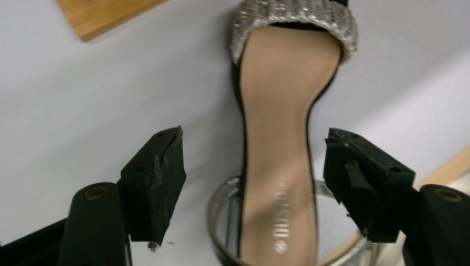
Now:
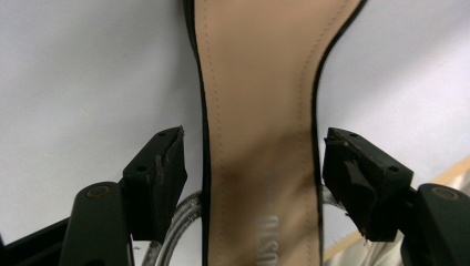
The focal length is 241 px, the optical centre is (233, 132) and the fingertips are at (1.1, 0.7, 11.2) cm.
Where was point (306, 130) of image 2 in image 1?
[302, 143]
